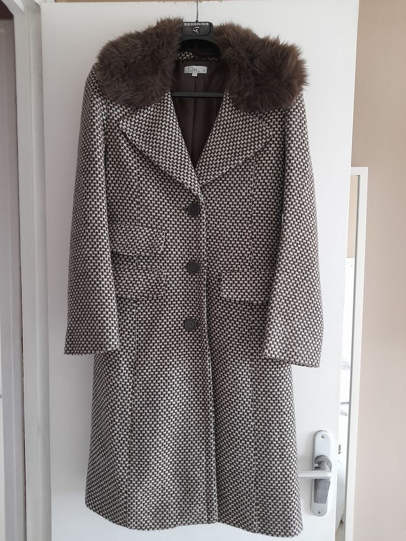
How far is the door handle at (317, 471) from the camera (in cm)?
93.5
